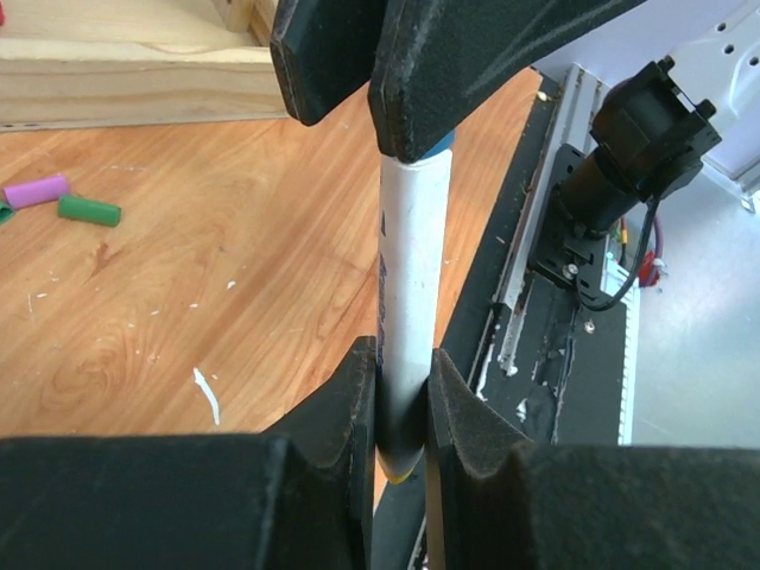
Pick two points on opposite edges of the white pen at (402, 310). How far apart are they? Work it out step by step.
True size ≈ 1.2 cm
Edges: (379, 308), (436, 314)
Size in the image = √((436 - 379)² + (314 - 308)²) = 57 px
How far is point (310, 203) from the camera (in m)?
0.37
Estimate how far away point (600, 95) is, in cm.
68.1
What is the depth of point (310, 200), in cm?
37.4
